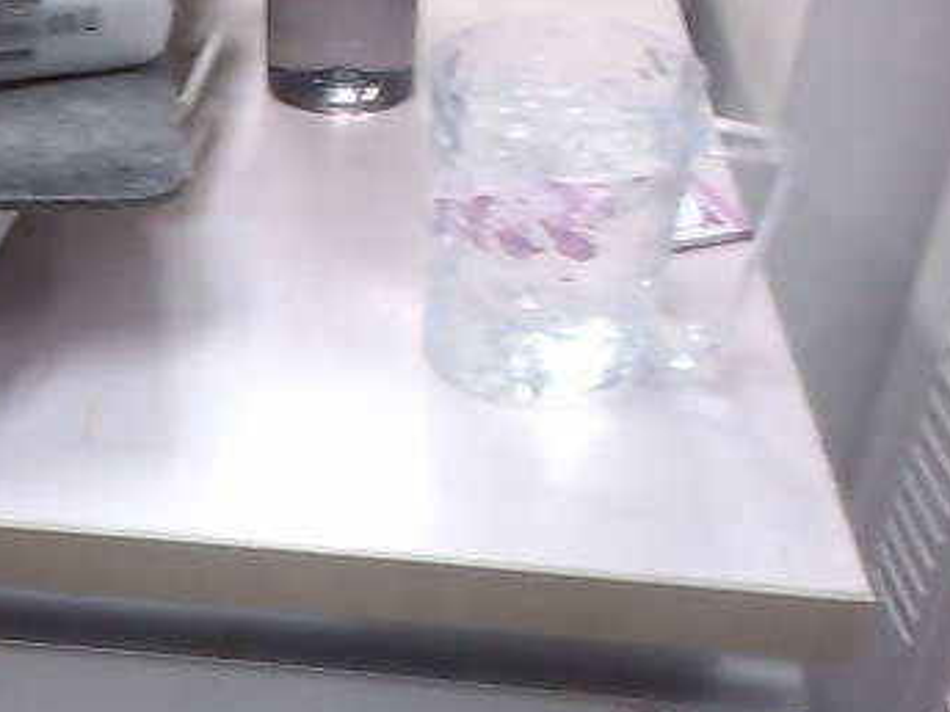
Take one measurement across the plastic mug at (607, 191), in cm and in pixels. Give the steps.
Physical size ~ 10.9 cm
Edges: (602, 387), (612, 26)
Size in the image = sqrt((612 - 602)**2 + (387 - 26)**2) = 361 px
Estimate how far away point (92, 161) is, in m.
0.36
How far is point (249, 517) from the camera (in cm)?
34.1
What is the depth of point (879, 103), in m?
0.56
